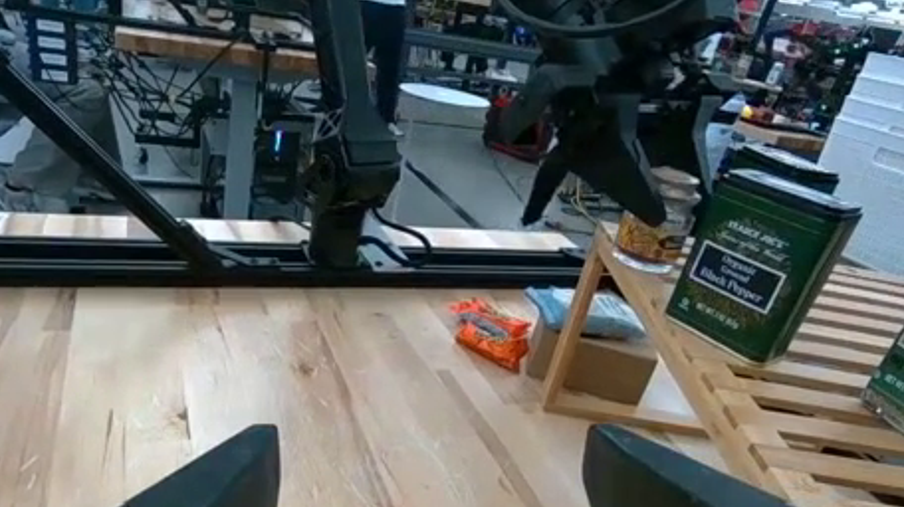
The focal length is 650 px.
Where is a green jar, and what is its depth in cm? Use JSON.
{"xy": [774, 226], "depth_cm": 29.6}
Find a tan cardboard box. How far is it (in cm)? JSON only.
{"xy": [611, 369], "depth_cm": 57.0}
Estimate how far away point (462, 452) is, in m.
0.495
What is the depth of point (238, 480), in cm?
8.2
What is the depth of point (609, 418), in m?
0.561
